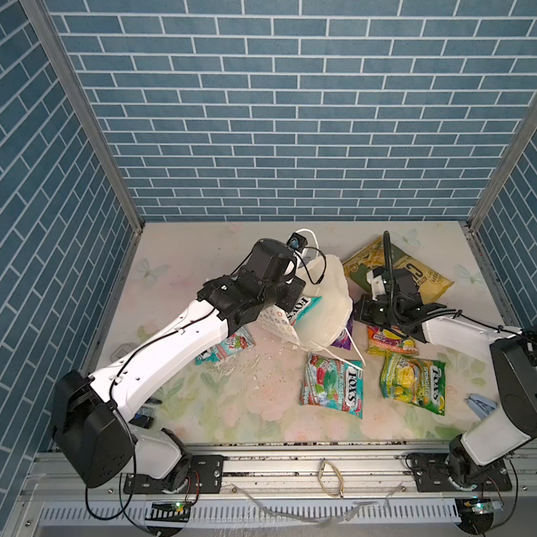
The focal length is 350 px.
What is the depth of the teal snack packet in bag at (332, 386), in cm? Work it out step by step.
Opposite edges: (302, 381), (363, 390)
Real span ≈ 15.0 cm
Span in pixels = √((363 - 302)² + (390 - 381)²) = 62 px
Distance from the camera = focal length × real span / span in pixels = 350 × 15.0 / 62 = 84.7 cm
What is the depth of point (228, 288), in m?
0.55
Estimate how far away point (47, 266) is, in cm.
80.7
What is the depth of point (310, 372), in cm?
86.6
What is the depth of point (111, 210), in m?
1.11
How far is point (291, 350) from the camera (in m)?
0.94
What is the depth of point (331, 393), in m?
0.83
